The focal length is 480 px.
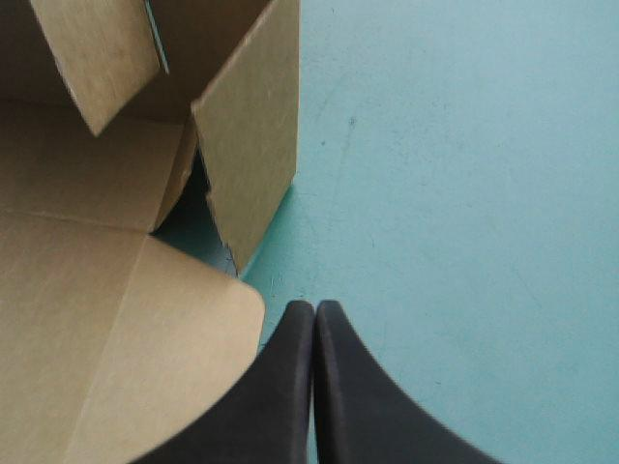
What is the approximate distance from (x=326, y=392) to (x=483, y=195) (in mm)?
354

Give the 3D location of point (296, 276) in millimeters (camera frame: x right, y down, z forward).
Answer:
(-9, 50, 356)

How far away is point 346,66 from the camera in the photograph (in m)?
0.46

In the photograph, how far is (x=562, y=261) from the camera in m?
0.38

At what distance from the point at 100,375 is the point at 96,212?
0.12 meters

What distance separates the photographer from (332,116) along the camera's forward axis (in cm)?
43.3

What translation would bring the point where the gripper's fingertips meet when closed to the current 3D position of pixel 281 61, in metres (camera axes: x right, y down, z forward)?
(-0.015, -0.108, 0.123)

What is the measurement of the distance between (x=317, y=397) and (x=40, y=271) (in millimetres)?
308

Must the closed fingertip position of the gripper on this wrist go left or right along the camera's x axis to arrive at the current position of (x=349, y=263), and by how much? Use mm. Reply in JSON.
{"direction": "right", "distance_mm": 30}

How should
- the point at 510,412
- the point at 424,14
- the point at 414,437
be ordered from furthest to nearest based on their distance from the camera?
the point at 424,14 > the point at 510,412 > the point at 414,437

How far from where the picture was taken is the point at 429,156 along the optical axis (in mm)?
420

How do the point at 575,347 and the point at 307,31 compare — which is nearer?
the point at 575,347

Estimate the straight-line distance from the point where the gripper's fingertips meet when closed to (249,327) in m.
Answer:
0.22

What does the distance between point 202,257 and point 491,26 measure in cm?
38.6

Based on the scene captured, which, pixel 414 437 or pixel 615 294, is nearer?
pixel 414 437

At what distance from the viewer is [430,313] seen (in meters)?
0.35

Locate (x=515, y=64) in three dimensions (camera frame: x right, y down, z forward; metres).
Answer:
(0.208, -0.146, 0.483)

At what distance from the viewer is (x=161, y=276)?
0.35 meters

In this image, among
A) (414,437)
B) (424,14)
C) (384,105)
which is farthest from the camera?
(424,14)

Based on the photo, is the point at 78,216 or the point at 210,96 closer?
the point at 210,96

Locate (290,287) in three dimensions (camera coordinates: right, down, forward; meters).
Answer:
(-0.013, 0.057, 0.351)

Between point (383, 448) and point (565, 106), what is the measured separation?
480 millimetres

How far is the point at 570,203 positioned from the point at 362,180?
0.579 ft

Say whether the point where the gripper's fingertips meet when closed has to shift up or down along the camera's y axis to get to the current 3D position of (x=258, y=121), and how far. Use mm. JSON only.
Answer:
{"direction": "up", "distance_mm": 79}

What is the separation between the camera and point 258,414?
7.1 cm

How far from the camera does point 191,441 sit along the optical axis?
0.208 feet

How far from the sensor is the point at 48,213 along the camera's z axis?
36.3 cm
